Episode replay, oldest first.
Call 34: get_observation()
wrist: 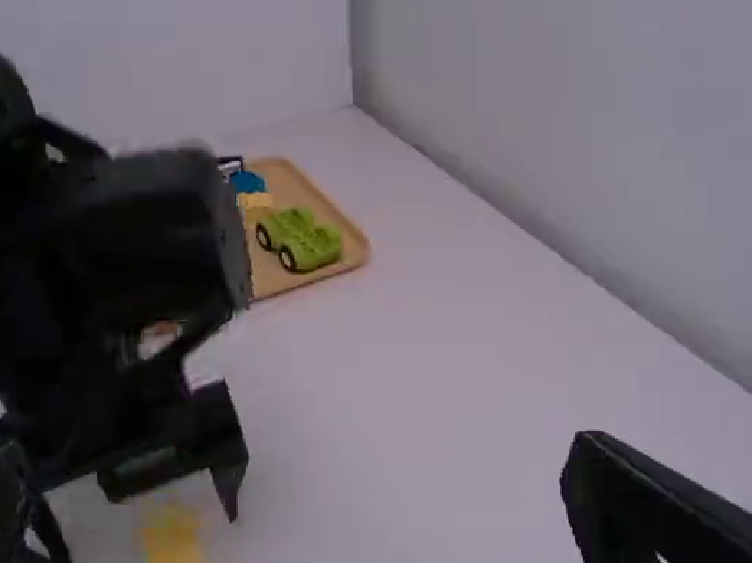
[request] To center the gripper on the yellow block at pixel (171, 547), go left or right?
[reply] left
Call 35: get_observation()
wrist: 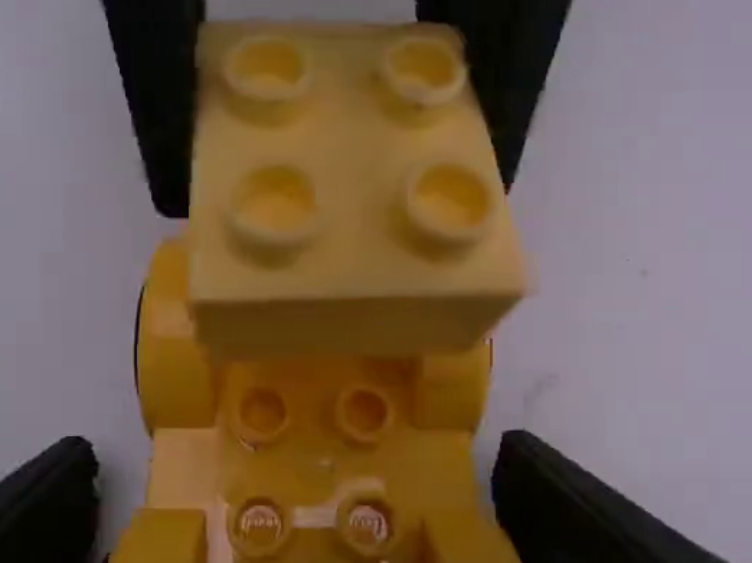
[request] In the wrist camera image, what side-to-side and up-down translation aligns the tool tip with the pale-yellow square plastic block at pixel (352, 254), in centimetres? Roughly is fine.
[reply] 0 centimetres to the right / 5 centimetres up
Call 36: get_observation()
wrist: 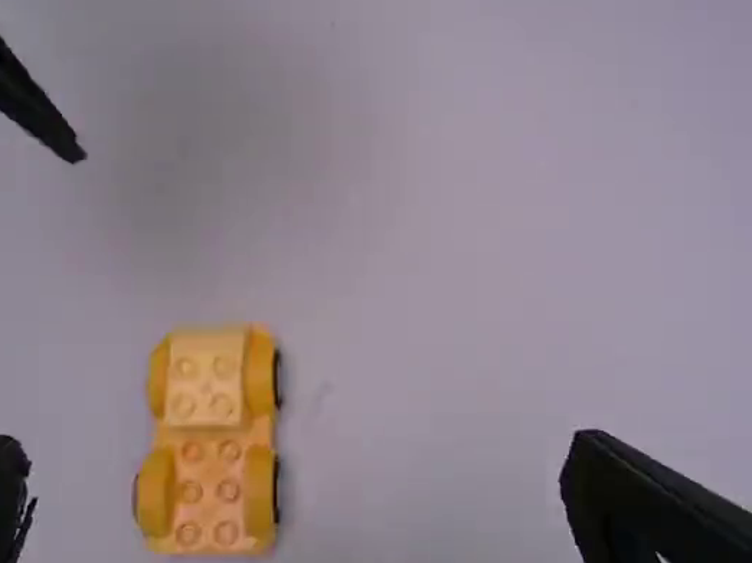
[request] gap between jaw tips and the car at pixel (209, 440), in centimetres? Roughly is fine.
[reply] 15 centimetres
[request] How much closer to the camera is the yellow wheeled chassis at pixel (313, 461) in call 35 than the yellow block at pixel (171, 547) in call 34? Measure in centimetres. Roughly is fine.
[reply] 28 centimetres
